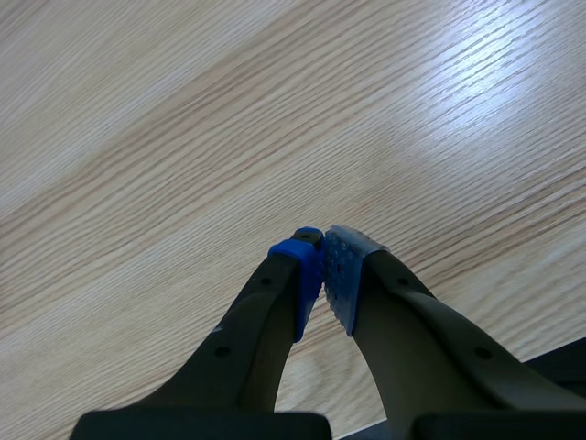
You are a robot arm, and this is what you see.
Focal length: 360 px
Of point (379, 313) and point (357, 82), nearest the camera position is point (379, 313).
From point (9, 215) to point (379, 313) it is 28 centimetres.
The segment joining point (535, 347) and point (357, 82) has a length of 14 centimetres.
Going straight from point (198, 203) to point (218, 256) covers 3 centimetres.
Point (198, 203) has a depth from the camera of 19 centimetres.
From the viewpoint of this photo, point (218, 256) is 18 centimetres away.
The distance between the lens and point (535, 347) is 13 centimetres.
